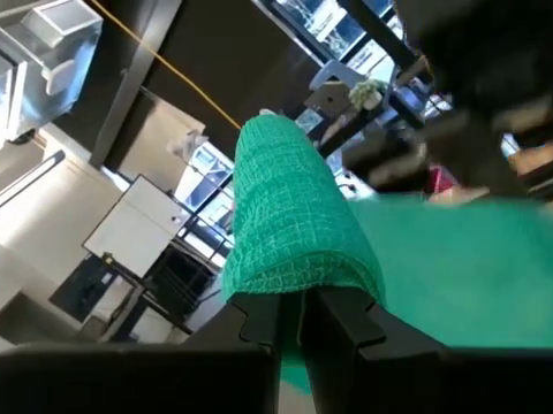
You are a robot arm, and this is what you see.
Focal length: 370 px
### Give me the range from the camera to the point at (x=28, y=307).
389.2 centimetres

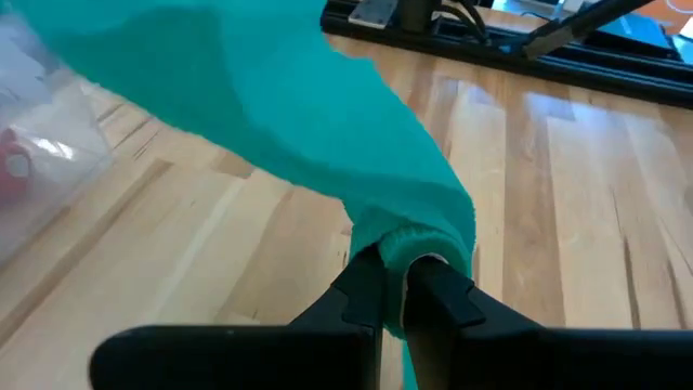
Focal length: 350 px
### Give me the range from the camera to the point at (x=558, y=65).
42.7 centimetres

